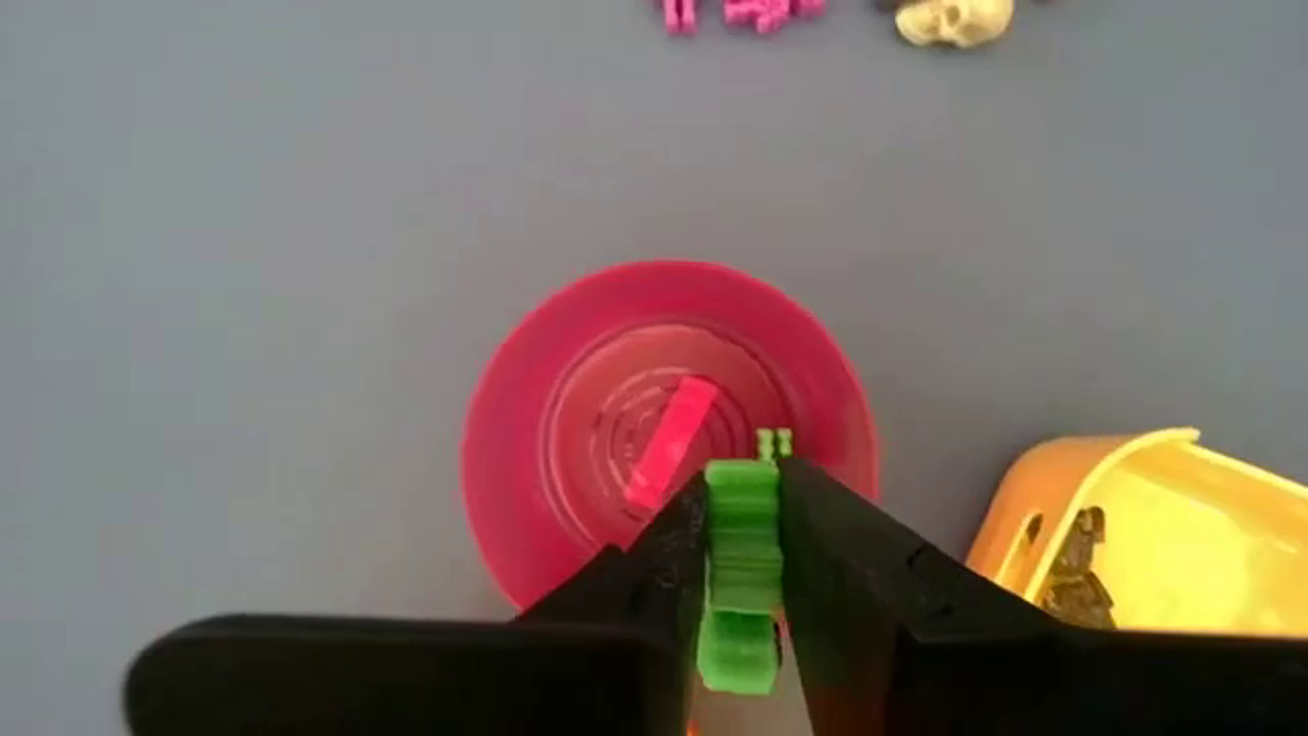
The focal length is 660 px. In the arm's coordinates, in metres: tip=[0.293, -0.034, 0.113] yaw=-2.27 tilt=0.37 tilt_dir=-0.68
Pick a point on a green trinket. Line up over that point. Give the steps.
Green trinket: pixel (740, 569)
Going straight down, the gripper lands at: (721, 490)
Error right in the picture ≈ 0.002 m
Error up in the picture ≈ -0.010 m
Picture right, in the arm's axes = (cos(yaw), sin(yaw)) = (cos(-2.27), sin(-2.27)) = (-0.644, -0.765)
Picture up, in the arm's axes = (-sin(yaw), cos(yaw)) = (0.765, -0.644)
Move = error right * picture right + error up * picture up = 0.002 * (-0.644, -0.765) + (-0.010) * (0.765, -0.644) = (-0.009, 0.005) m
Target = tip + move = (0.293, -0.034) + (-0.009, 0.005) = (0.284, -0.029) m
Length of the move = sqrt((-0.009)^2 + 0.005^2) = 0.010 m
Already lined up (within 0.02 m)? 0.010 < 0.02, so yes
